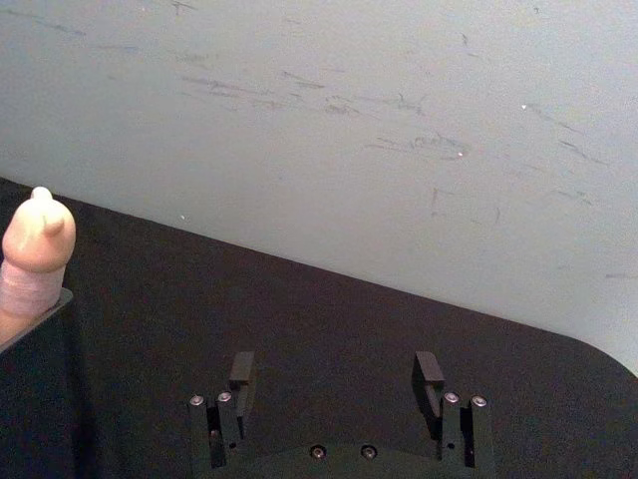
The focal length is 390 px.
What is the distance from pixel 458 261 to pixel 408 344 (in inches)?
4.33

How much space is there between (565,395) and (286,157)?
32.3 centimetres

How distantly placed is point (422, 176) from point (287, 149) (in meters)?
0.130

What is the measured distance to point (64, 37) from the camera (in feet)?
1.217

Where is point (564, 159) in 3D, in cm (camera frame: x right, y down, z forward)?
(21.6, -7.0, 33.9)

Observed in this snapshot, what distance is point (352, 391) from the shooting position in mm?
285

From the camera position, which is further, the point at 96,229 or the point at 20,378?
the point at 96,229

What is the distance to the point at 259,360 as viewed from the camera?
0.951 ft

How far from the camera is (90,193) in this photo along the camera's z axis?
1.440 feet

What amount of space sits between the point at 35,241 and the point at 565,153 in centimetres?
38.0

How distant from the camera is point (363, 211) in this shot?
1.283ft

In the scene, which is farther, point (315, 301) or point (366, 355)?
point (315, 301)

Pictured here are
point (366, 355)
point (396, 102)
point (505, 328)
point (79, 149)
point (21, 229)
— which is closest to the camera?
point (21, 229)

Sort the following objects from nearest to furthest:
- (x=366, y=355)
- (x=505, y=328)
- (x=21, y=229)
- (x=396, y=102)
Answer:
(x=21, y=229)
(x=366, y=355)
(x=396, y=102)
(x=505, y=328)

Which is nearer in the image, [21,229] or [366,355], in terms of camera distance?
[21,229]

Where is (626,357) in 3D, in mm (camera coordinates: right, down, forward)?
(328, 125, 412)

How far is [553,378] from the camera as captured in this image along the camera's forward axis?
0.340 m

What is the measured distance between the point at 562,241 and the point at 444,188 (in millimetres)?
125

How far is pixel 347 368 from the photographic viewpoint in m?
0.302

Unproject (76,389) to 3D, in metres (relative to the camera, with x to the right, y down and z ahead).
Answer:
(-0.150, 0.093, 0.242)

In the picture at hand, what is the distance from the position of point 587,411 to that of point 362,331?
19.2 centimetres

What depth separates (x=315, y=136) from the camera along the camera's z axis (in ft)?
1.208

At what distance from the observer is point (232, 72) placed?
1.171ft
